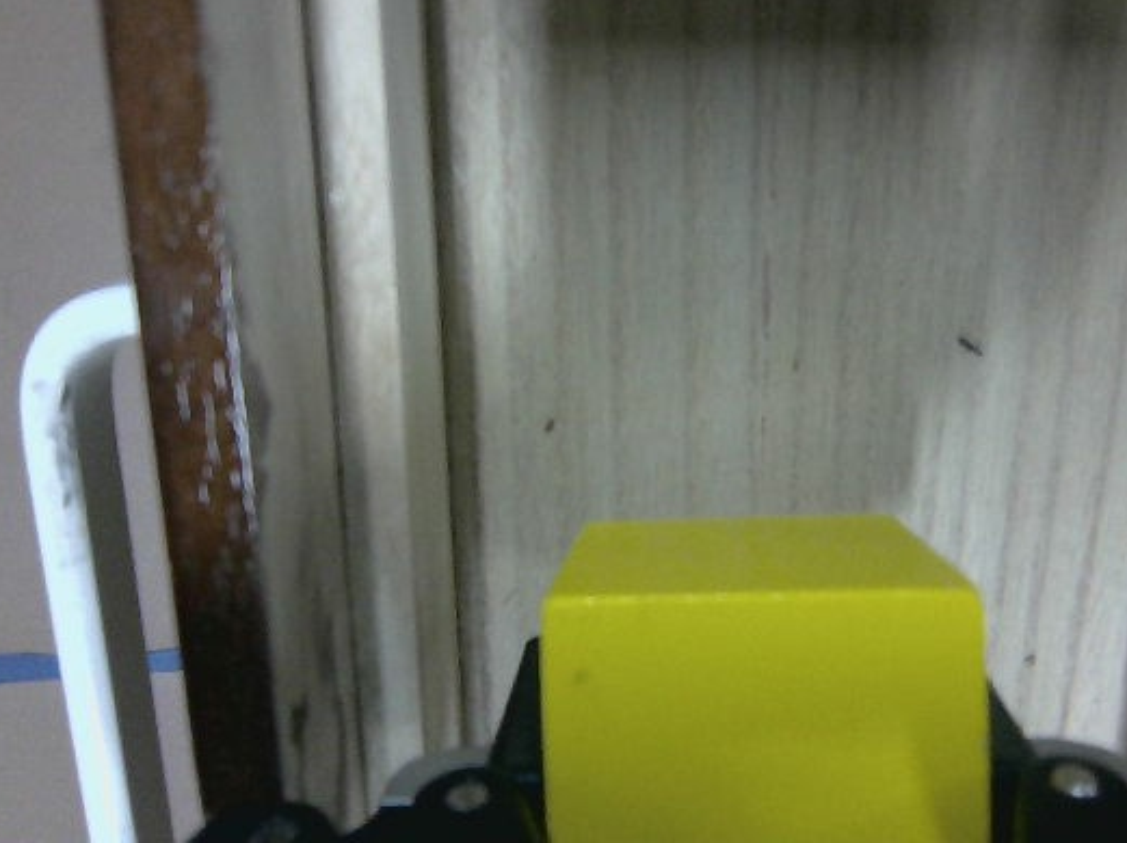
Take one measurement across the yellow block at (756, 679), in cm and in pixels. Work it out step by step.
Real size: about 5.2 cm
Edge pixels: (544, 679), (985, 679)
Size in pixels = 985 - 544 = 441 px
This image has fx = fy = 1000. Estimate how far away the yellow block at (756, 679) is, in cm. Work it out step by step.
Distance from the camera = focal length * real size / size in pixels = 1000 * 5.2 / 441 = 11.8 cm
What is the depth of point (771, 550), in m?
0.138
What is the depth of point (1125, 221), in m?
0.178
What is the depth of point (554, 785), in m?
0.116
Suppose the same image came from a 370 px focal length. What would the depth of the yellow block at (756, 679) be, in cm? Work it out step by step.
Distance from the camera = focal length * real size / size in pixels = 370 * 5.2 / 441 = 4.4 cm
